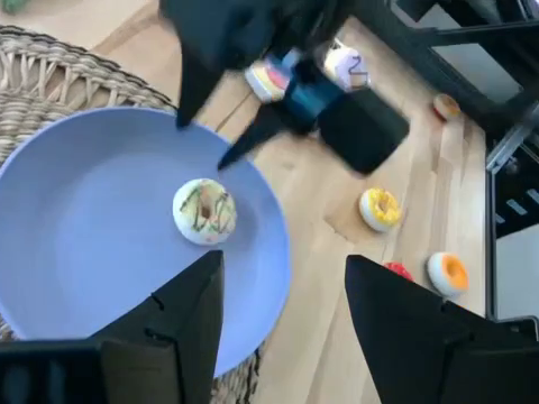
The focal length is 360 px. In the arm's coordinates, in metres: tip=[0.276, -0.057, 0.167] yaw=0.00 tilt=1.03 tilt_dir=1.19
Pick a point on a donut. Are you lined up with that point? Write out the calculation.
Donut: at (206, 211)
Spot straight below the gripper: (138, 356)
Offset right in the image ≈ 0.025 m
Offset up in the image ≈ 0.099 m
Image right, in the arm's axes = (cos(yaw), sin(yaw)) = (cos(0.00), sin(0.00)) = (1.000, 0.000)
Image up, in the arm's axes = (-sin(yaw), cos(yaw)) = (0.000, 1.000)
Move = offset right · image right + offset up · image up = 0.025 · (1.000, 0.000) + 0.099 · (0.000, 1.000) = (0.025, 0.099) m
New position = tip + move = (0.276, -0.057) + (0.025, 0.099) = (0.301, 0.042) m
Distance to move = √(0.025² + 0.099²) = 0.102 m
Lined up (within 0.02 m)? 0.102 ≥ 0.02, so no
